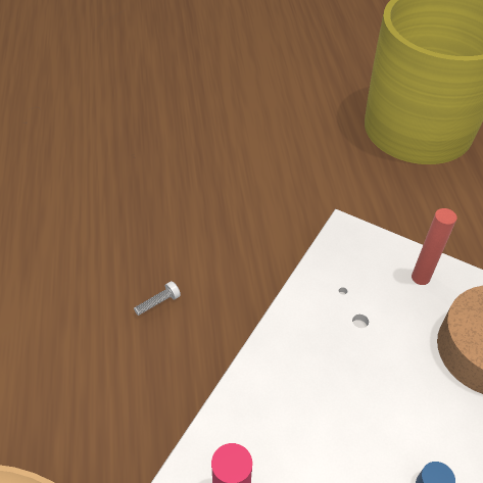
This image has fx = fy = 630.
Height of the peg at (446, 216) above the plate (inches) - 1.8in
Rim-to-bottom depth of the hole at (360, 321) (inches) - 0.2in
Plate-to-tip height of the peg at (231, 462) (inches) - 1.4in
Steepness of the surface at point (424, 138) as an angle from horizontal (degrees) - 87 degrees
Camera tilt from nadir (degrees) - 40 degrees
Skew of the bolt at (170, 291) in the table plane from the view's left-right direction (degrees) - 37 degrees
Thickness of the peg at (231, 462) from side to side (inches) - 0.6in
